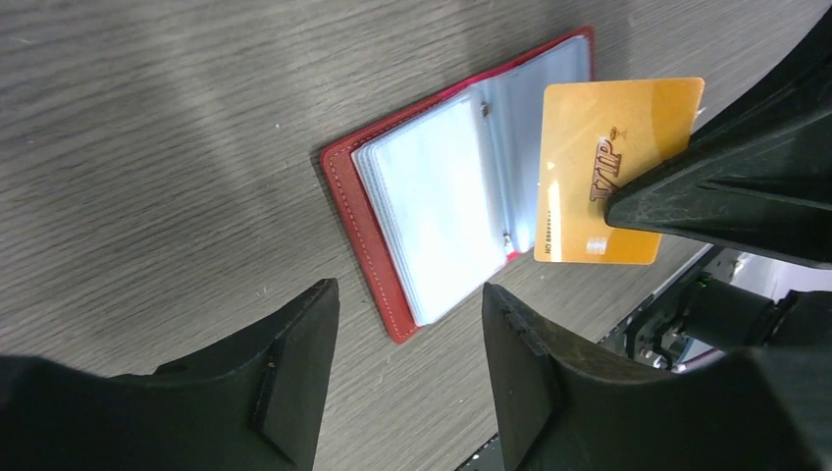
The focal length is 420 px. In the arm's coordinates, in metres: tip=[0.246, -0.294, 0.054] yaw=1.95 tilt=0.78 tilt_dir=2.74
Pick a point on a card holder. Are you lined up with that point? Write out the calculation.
Card holder: pixel (432, 174)
Spot straight below the gripper: (357, 256)
Offset right in the picture ≈ 0.033 m
Offset up in the picture ≈ 0.032 m
Picture right, in the arm's axes = (cos(yaw), sin(yaw)) = (cos(1.95), sin(1.95)) = (-0.370, 0.929)
Picture up, in the arm's axes = (-sin(yaw), cos(yaw)) = (-0.929, -0.370)
Move = offset right × picture right + offset up × picture up = 0.033 × (-0.370, 0.929) + 0.032 × (-0.929, -0.370) = (-0.042, 0.019) m
Goal = tip + move = (0.246, -0.294) + (-0.042, 0.019) = (0.204, -0.275) m
Length of the move = √((-0.042)² + 0.019²) = 0.046 m
Lined up (within 0.02 m)? 0.046 ≥ 0.02, so no
